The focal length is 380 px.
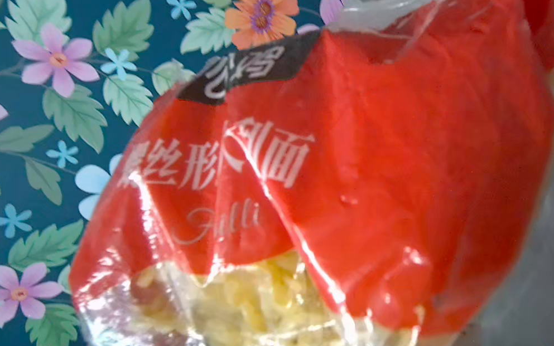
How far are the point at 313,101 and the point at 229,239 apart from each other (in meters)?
0.042

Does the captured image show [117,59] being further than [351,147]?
Yes

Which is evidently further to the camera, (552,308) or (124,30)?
(124,30)

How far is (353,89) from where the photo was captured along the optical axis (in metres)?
0.089

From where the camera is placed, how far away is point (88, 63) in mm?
488

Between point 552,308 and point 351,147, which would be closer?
point 351,147

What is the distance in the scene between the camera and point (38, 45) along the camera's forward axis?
473mm

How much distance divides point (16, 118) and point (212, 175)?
0.450 meters

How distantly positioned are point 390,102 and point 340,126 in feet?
0.043

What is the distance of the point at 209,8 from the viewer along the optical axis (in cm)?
49.6

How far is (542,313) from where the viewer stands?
171mm

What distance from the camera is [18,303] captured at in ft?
1.817

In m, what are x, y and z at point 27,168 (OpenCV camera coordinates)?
(-0.261, -0.008, 0.510)

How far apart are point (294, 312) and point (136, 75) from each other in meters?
0.456

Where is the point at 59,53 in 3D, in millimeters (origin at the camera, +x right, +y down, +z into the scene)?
(-222, -123, 479)

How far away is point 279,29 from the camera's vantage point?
1.709 feet

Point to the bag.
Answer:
[373, 149]

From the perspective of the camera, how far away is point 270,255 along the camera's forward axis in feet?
0.337
